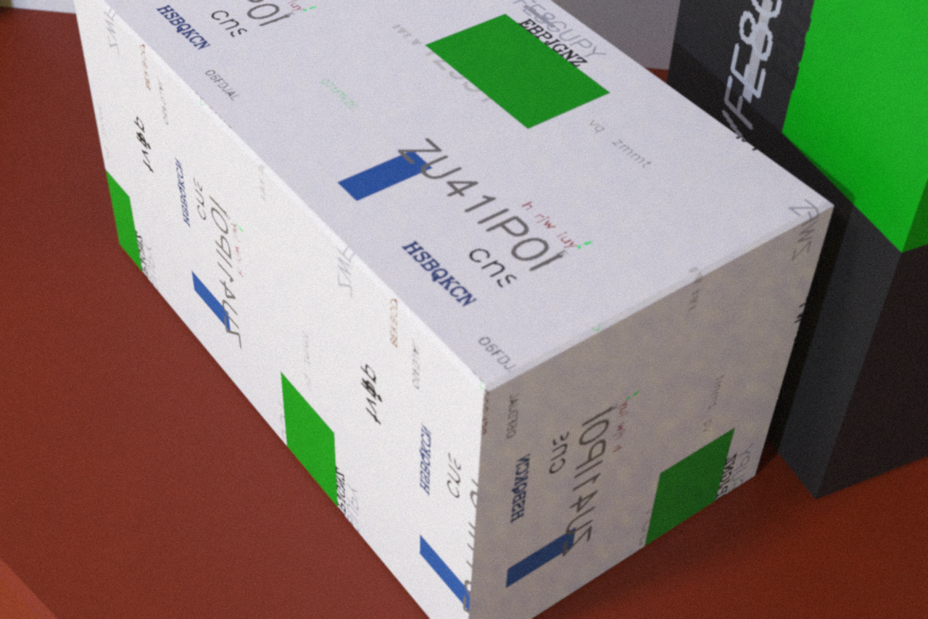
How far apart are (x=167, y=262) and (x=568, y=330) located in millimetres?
124

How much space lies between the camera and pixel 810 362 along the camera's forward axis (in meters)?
0.270

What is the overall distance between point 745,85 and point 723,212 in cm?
4.3

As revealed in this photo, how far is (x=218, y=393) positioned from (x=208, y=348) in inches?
0.47

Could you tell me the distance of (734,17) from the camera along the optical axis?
0.854ft

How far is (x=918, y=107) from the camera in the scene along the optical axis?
220 millimetres

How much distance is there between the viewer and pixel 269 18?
0.267 meters

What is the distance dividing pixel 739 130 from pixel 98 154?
170 mm

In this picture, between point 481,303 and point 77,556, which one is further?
point 77,556

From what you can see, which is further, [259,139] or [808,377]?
[808,377]

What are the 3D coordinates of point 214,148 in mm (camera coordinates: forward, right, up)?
(251, -45, 29)

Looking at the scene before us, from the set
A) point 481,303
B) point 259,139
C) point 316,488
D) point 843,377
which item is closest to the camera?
point 481,303

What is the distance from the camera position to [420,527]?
0.244 meters

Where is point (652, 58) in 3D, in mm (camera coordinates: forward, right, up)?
(388, 53, 70)

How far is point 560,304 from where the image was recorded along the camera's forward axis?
0.214 meters

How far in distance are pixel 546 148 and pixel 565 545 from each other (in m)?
0.071

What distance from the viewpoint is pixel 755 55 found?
258mm

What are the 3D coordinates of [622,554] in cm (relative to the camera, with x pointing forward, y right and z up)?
(26.8, 3.1, -4.8)

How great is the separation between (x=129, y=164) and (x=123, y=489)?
7.0cm

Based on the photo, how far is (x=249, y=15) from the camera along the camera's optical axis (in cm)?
26.8

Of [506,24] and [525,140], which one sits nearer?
[525,140]

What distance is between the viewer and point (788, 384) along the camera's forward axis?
279mm

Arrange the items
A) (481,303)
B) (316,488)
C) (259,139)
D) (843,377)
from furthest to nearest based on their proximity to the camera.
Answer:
(316,488)
(843,377)
(259,139)
(481,303)
